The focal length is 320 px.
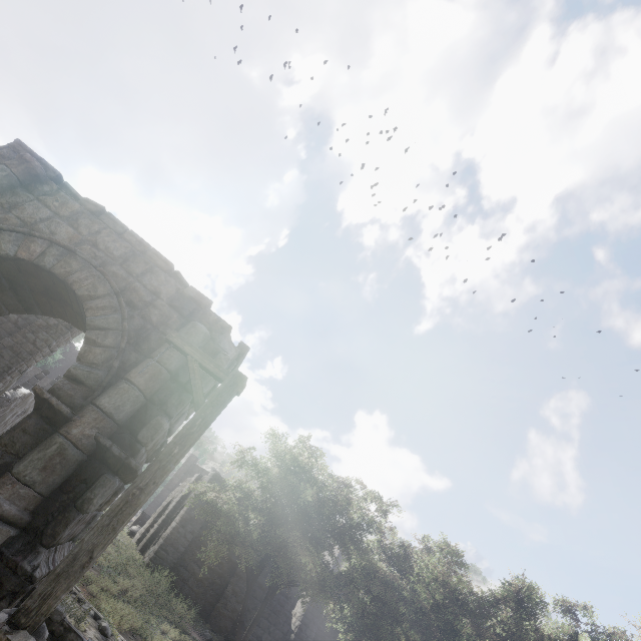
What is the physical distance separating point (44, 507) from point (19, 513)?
377 mm

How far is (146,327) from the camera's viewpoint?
7.15m

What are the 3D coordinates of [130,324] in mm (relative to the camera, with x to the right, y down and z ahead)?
(-4168, 77, 7039)

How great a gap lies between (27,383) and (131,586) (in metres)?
20.3

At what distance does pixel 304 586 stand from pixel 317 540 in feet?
5.36

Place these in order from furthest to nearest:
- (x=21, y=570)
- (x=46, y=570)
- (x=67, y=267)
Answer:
(x=67, y=267), (x=46, y=570), (x=21, y=570)

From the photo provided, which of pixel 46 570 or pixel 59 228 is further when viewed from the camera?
pixel 59 228

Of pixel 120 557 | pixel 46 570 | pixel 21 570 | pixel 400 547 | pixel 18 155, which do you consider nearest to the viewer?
pixel 21 570

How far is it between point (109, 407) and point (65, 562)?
8.93 ft

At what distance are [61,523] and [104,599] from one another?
15.8 ft

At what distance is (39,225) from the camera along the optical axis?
721 centimetres

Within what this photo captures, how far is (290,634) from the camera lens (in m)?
19.8

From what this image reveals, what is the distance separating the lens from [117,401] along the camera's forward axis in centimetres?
595

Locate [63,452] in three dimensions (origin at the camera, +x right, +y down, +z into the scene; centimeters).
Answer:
(-425, 218, 530)

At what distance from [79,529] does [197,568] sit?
53.5ft

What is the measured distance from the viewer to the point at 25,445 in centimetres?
540

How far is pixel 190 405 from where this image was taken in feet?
25.1

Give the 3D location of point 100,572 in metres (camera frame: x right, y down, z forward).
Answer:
(-7.28, 8.34, 10.61)

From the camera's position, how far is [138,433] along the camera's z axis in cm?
612

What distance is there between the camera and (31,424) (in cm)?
556

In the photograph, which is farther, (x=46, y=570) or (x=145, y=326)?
(x=145, y=326)

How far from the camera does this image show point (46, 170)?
790cm

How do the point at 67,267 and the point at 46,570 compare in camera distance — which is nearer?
the point at 46,570
